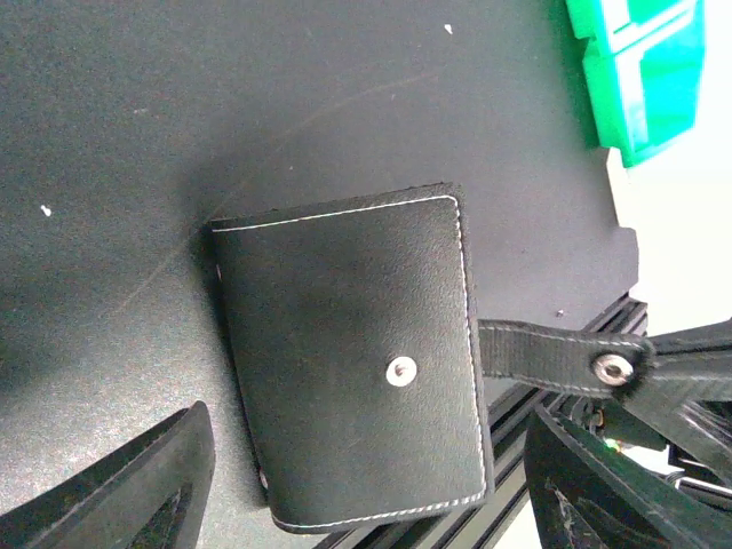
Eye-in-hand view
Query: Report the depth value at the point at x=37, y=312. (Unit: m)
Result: 0.106
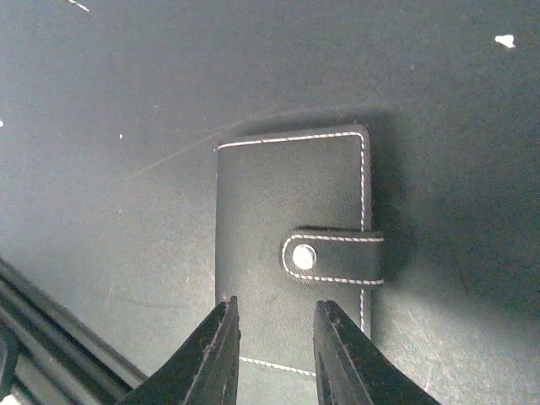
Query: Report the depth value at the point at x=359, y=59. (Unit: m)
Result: 0.147
